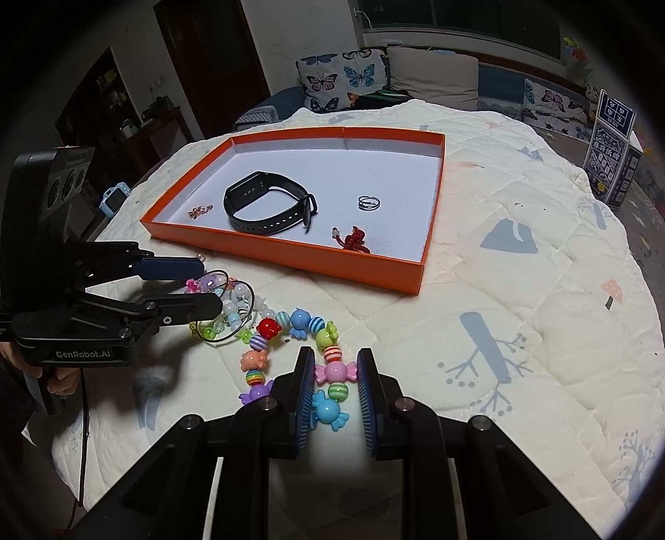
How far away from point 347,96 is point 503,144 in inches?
60.55

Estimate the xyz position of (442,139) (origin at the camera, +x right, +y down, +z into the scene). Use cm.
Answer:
(11.3, -15.5, 21.7)

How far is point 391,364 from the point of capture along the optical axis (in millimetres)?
124

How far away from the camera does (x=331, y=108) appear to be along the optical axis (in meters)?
1.39

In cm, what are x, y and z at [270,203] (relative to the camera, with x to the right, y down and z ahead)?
(-6.1, -8.0, 23.1)

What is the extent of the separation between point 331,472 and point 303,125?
44.7cm

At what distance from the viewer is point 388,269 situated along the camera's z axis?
0.14 metres

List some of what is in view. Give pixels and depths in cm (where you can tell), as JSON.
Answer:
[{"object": "cream quilted cover", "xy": [519, 290], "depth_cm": 12.9}, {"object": "dark wooden door", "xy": [216, 62]}]

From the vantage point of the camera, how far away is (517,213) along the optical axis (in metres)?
0.16

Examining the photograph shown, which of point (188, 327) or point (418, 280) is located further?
point (188, 327)

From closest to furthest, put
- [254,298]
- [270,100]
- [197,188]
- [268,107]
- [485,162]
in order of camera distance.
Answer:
[254,298]
[485,162]
[197,188]
[268,107]
[270,100]

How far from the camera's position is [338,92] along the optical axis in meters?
1.32

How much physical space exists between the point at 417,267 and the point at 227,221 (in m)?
0.19

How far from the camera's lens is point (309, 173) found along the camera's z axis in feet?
0.83

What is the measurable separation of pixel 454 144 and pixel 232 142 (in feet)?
1.02

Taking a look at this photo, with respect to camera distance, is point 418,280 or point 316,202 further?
point 316,202

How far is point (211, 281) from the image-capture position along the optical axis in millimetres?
183

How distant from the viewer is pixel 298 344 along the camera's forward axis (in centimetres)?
14.3
